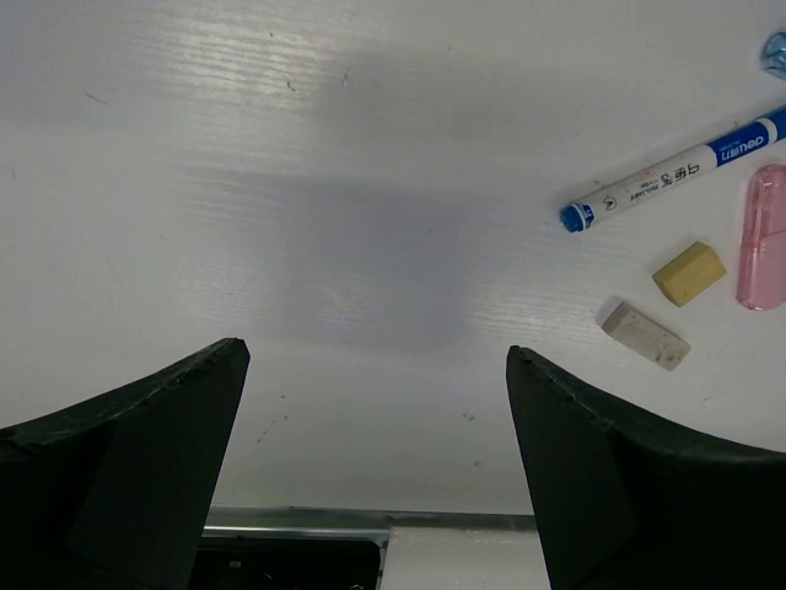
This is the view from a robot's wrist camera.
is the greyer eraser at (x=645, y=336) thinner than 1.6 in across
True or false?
True
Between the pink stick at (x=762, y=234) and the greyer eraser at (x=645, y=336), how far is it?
0.084 m
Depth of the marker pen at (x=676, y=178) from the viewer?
0.247 m
